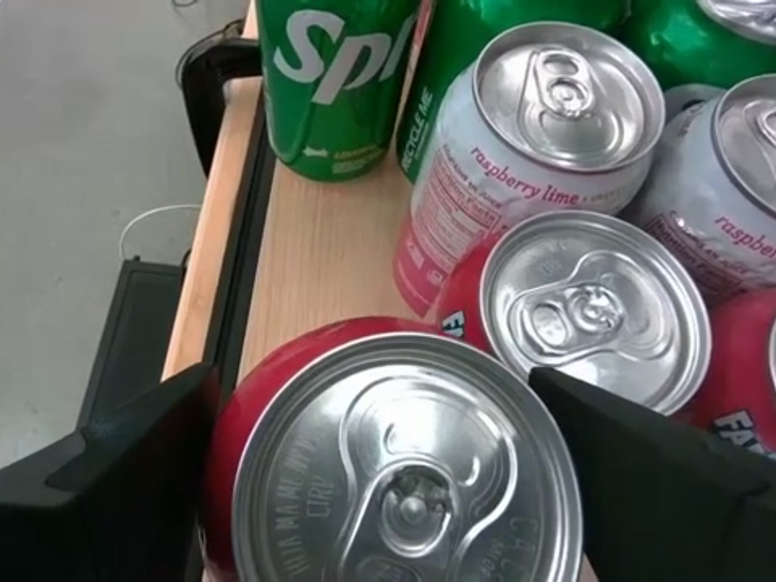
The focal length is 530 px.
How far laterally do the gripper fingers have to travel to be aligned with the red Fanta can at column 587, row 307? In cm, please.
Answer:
I'd say 5.0 cm to the right.
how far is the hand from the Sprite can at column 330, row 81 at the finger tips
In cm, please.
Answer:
Approximately 13.8 cm.
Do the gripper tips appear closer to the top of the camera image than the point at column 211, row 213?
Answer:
No.
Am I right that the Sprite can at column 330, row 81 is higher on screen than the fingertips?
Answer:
Yes.
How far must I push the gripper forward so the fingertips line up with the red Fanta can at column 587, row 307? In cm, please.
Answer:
Close to 1.6 cm.
